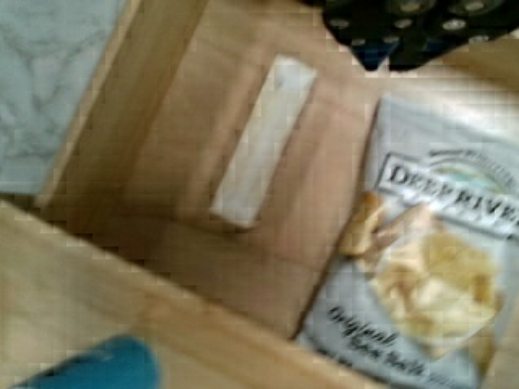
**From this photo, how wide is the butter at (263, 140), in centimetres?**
roughly 2.9 centimetres

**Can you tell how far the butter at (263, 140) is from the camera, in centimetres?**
Close to 33.2 centimetres.

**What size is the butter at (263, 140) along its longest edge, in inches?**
It measures roughly 4.6 inches.

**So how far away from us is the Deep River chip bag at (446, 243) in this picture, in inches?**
Maybe 12.2 inches.

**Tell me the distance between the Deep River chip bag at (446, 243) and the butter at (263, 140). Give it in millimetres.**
I'd say 134 millimetres.

